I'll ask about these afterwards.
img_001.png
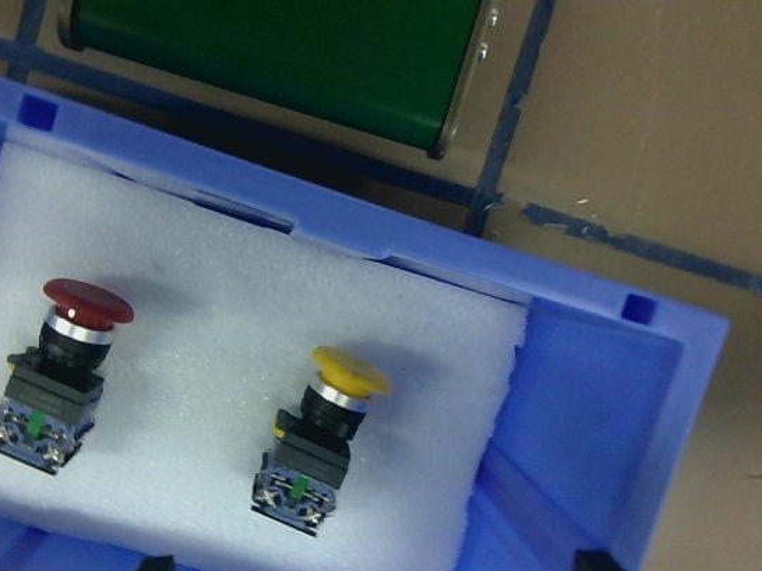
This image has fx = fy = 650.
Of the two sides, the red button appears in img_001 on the left.
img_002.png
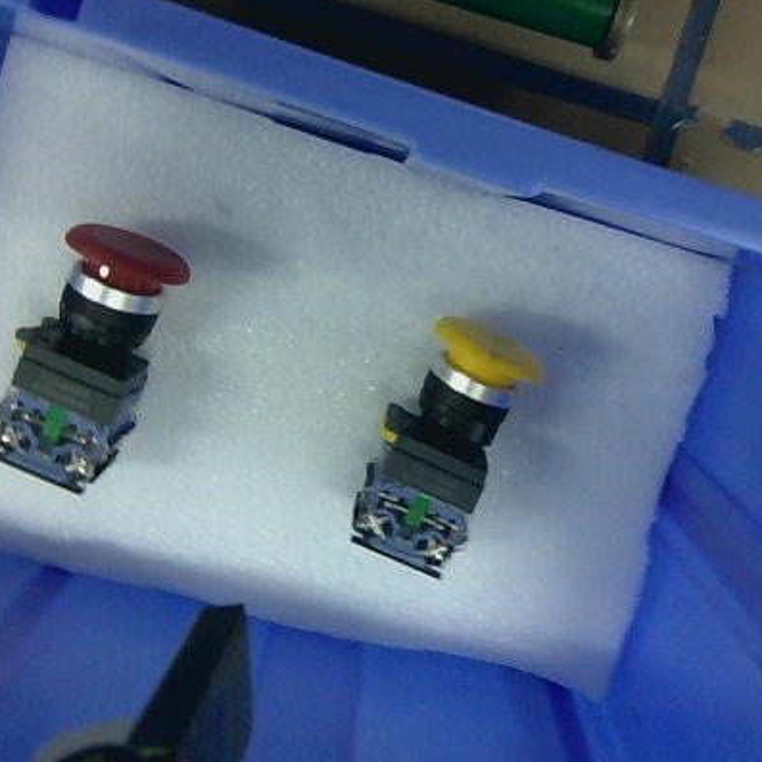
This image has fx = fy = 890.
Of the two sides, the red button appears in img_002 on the left.
